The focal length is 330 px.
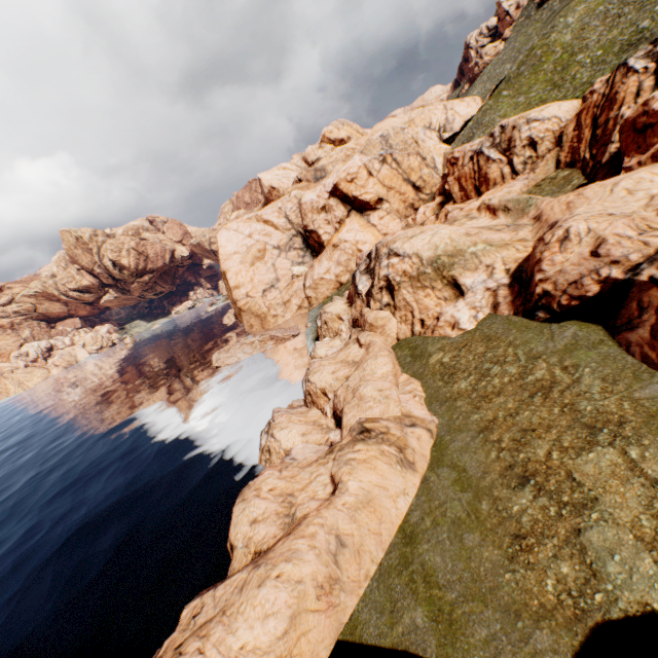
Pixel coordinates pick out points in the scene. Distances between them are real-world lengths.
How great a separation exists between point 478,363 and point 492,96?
7360 centimetres

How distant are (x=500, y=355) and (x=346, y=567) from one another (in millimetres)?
12885

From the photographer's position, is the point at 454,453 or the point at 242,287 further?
the point at 242,287

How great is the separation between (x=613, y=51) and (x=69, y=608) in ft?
284

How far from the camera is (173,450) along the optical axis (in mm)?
29656

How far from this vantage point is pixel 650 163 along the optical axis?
2052 cm

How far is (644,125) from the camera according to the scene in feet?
72.3

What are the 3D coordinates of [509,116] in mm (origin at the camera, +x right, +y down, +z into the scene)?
(32152, -37831, 58625)

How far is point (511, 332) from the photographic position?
18.3 m

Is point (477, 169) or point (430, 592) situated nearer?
point (430, 592)

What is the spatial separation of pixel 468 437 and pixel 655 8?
244ft

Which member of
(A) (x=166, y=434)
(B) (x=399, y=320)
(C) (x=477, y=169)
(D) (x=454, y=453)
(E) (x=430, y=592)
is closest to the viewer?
(E) (x=430, y=592)

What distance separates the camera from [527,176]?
117 feet

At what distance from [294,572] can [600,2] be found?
96837mm

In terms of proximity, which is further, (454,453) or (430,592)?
(454,453)

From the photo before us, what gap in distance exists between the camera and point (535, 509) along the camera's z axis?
10.7m

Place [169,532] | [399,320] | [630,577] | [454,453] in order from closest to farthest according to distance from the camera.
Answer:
[630,577] < [454,453] < [169,532] < [399,320]

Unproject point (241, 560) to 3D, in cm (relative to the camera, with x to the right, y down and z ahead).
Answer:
(-315, 830, 1177)

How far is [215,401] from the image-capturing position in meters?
36.4

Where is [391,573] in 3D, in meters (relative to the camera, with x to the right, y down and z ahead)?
(2.24, 8.81, 11.87)

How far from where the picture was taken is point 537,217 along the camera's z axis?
85.2 feet

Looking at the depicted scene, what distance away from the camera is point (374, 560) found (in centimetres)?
1098

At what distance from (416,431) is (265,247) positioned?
5752 cm
